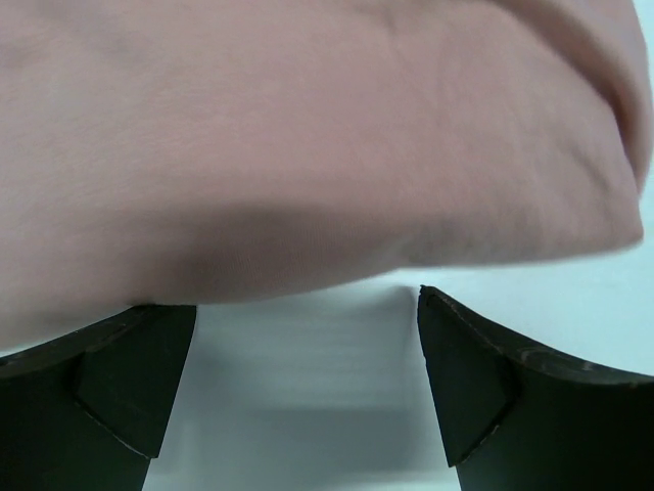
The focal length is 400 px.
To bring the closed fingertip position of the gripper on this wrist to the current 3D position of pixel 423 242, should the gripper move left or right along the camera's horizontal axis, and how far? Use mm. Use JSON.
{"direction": "right", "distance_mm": 41}

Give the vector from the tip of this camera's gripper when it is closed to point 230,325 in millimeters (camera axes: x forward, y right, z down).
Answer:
(4, -29, 12)

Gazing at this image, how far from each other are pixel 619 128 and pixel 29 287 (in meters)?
0.212

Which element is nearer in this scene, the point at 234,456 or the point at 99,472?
the point at 99,472

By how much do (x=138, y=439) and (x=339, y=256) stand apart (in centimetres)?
7.8

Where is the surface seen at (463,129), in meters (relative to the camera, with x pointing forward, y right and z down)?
(0.137, 0.049, -0.041)

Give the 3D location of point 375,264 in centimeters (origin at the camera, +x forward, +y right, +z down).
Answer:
(14.0, 2.0, 0.5)

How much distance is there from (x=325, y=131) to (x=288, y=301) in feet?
0.212

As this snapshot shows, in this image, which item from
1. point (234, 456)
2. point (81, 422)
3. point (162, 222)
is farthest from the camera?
point (234, 456)

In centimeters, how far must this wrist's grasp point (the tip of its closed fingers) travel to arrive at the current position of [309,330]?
1.6

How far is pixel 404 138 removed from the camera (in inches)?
5.32

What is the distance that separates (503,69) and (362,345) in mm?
112

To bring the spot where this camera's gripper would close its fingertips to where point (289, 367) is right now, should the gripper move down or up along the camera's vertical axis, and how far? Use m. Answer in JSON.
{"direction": "down", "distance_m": 0.029}

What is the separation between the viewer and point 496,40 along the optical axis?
0.454 ft

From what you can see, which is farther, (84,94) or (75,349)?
(84,94)

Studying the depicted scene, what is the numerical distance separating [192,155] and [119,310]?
0.057 meters

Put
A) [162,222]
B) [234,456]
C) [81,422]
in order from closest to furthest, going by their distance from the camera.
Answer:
[81,422]
[162,222]
[234,456]

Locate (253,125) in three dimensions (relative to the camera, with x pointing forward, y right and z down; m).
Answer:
(0.132, -0.022, -0.041)

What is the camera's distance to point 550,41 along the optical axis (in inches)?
5.47

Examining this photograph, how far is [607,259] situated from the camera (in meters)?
0.164

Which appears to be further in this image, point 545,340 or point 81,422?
point 545,340

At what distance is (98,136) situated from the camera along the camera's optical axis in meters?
0.132

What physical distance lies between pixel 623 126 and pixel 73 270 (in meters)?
0.198

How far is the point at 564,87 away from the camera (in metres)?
0.140

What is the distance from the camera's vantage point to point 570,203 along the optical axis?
0.142 metres

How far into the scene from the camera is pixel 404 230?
0.440ft

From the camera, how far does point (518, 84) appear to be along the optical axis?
0.455 feet
